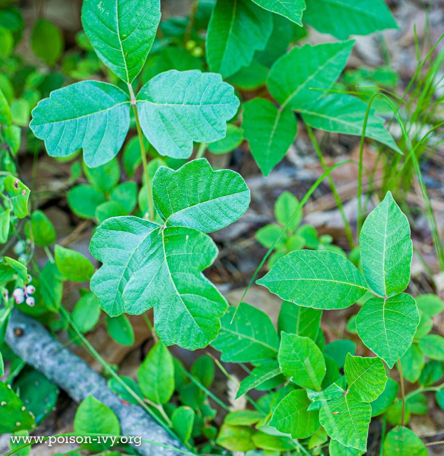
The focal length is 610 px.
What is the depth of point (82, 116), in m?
0.330
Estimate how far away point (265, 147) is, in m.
0.388
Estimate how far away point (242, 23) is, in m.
0.393
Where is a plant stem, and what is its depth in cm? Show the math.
Position in the image: (143, 155)
Opposite edges: (129, 83), (152, 219)
Apparent size = √((152 − 129)² + (219 − 83)²) = 138 px
Physical size ≈ 8.0 cm
Distance = focal length × physical size / apparent size = 610 × 8.0 / 138 = 35.4 cm
